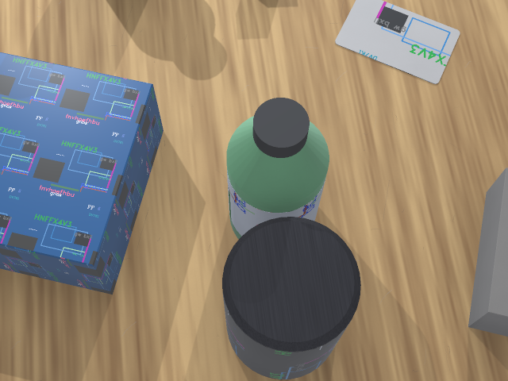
I wonder if the surface at (x=75, y=62) is further away from the camera than the bottle at (x=275, y=166). Yes
I wonder if the can at (x=289, y=295) is further away from the camera than the card at (x=398, y=38). No
I wonder if the surface at (x=218, y=183) is further away from the camera than the surface at (x=234, y=264). Yes
I wonder if the surface at (x=98, y=132) is further away from the camera than the surface at (x=358, y=73). No
How far from the camera would you say the surface at (x=457, y=44) is? I need it in cm. 57.5
What distance separates the surface at (x=421, y=205) from the camera? I need it in cm. 52.3
Estimate the true distance between the can at (x=289, y=295) and the bottle at (x=275, y=166). I need it in cm. 7.1
